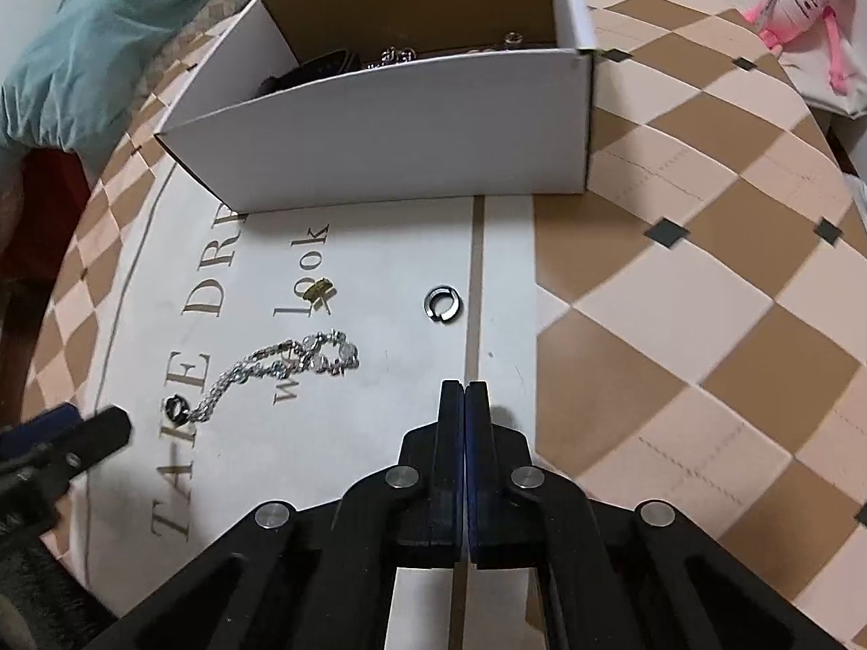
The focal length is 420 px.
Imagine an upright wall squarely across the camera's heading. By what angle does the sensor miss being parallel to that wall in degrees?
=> 65°
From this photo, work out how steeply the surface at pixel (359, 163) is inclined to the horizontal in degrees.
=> 89°
